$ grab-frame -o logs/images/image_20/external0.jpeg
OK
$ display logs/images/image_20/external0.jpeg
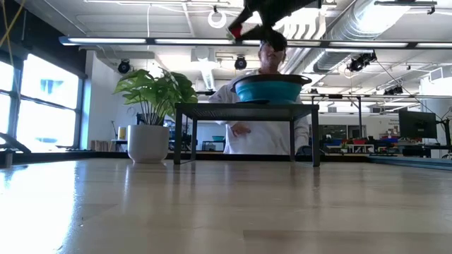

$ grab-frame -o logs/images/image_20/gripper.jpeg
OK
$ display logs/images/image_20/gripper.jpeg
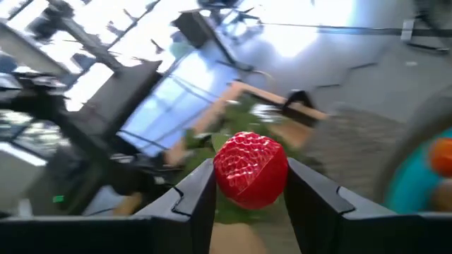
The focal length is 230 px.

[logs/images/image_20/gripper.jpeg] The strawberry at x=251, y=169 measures 1 in across.
